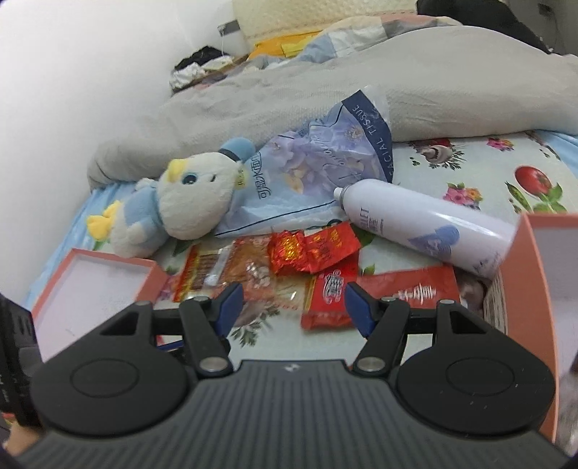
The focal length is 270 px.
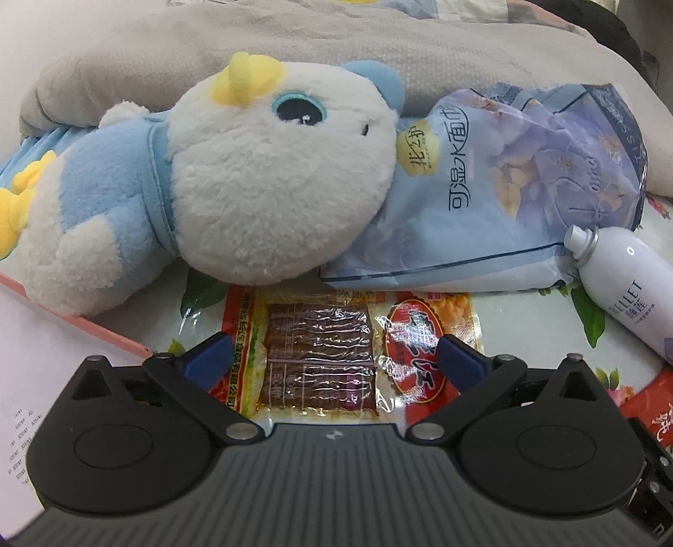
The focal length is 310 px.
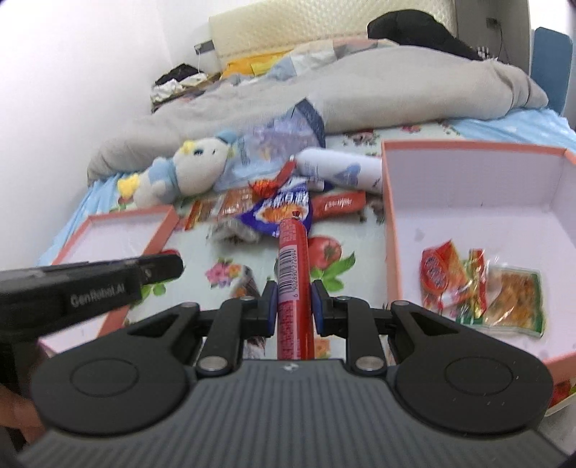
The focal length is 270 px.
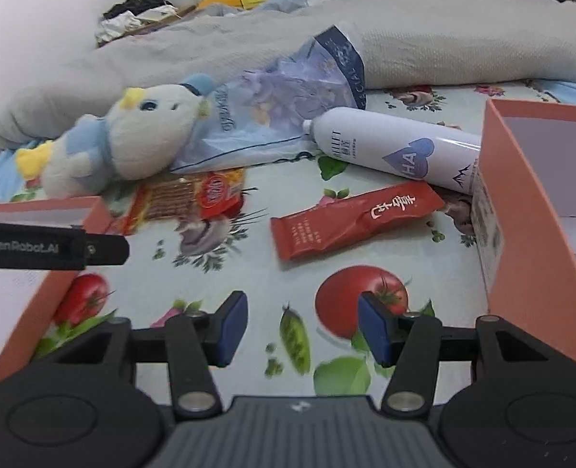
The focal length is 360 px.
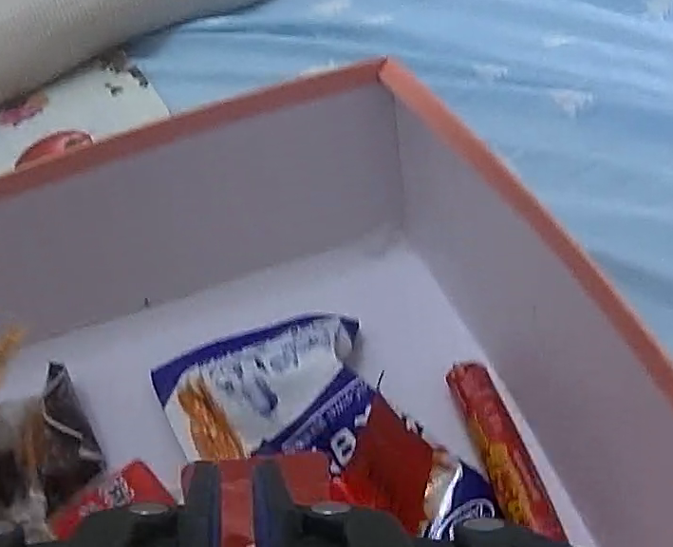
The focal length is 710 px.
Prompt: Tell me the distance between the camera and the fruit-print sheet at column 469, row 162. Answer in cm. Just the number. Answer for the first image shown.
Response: 34.0

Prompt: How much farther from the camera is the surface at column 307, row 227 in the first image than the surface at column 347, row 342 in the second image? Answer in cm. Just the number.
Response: 18.4

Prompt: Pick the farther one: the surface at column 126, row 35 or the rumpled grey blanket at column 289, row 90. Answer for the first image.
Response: surface at column 126, row 35

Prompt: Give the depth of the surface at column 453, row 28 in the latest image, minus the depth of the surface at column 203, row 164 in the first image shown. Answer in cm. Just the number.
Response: 27.3

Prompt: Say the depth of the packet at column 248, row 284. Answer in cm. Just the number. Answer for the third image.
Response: 34.7

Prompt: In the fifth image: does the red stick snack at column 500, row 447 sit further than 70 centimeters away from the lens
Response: no

